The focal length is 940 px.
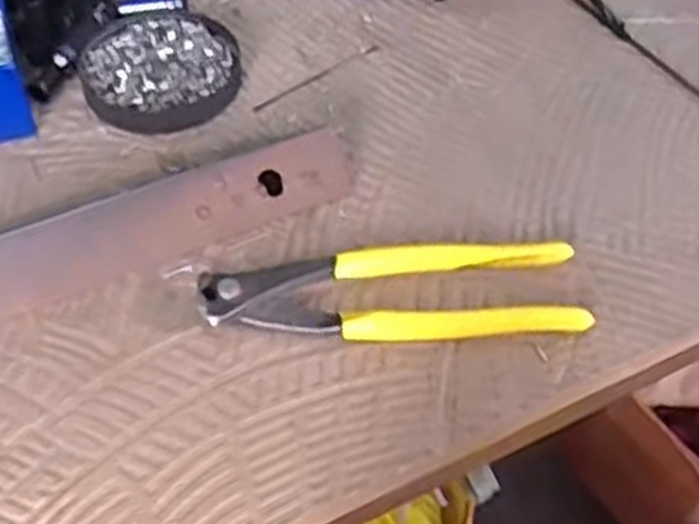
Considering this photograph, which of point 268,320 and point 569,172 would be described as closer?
point 268,320

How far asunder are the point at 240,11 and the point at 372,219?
0.182 meters

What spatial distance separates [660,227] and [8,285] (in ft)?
0.997

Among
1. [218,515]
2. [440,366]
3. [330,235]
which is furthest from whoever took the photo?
[330,235]

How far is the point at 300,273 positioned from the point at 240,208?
1.88 inches

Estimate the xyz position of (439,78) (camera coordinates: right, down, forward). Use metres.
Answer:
(0.050, -0.102, 0.521)

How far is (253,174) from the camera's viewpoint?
1.448 feet

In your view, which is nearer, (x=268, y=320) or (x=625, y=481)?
(x=268, y=320)

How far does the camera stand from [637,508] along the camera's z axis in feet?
3.677

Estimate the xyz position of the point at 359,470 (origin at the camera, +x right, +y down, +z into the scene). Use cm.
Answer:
(0.4, 8.1, 36.6)

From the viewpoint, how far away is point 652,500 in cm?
108.2

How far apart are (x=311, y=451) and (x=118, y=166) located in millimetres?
190

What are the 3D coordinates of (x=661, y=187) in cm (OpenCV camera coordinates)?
(15.4, -3.7, 46.9)

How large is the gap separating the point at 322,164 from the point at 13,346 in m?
0.165

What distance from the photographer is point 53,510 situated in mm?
355

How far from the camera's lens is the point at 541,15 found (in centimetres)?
55.3

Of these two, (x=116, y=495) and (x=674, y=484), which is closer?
(x=116, y=495)

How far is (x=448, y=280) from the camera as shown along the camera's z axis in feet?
1.394

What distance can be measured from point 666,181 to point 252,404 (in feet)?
0.778

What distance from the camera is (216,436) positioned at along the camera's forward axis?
0.377 m

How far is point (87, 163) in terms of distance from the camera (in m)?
0.471

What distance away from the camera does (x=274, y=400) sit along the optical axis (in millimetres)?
386

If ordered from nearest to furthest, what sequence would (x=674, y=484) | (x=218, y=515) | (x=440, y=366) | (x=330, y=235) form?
(x=218, y=515), (x=440, y=366), (x=330, y=235), (x=674, y=484)
